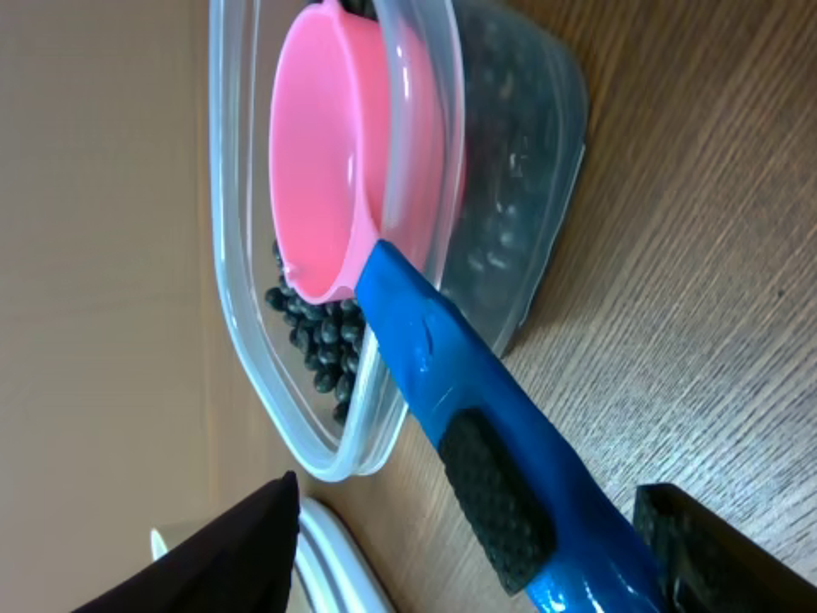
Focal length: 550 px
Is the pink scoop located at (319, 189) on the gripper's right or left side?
left
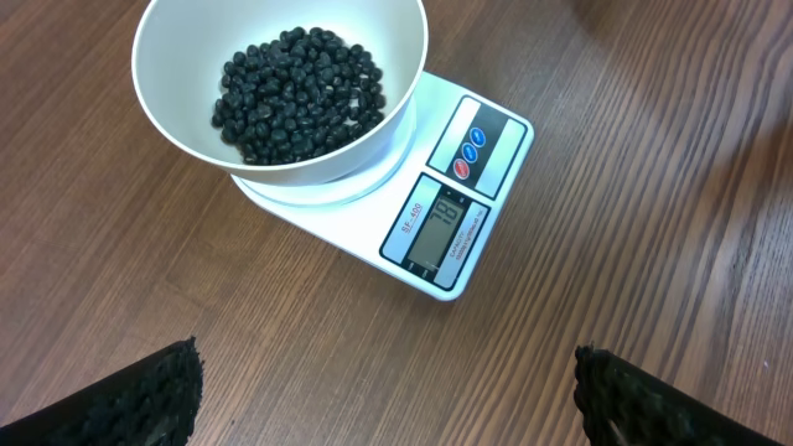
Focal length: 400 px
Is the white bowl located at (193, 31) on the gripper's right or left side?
left
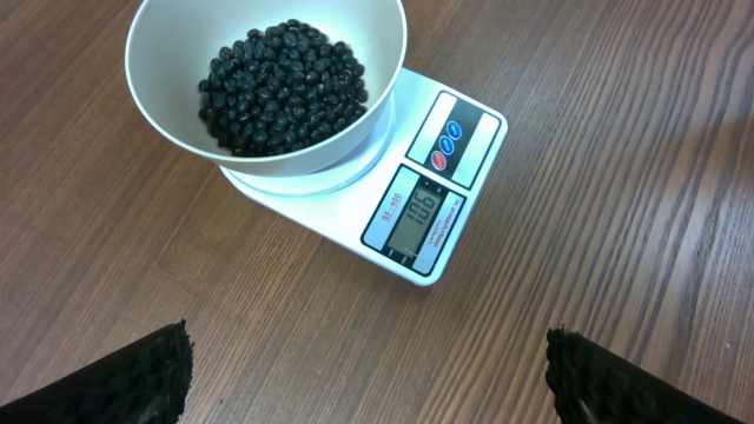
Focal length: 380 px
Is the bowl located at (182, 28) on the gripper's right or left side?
left
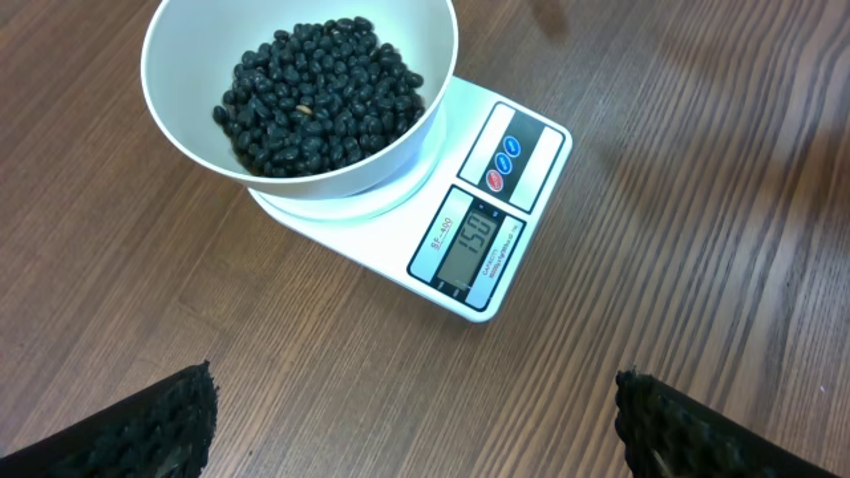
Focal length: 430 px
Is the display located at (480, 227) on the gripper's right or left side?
right
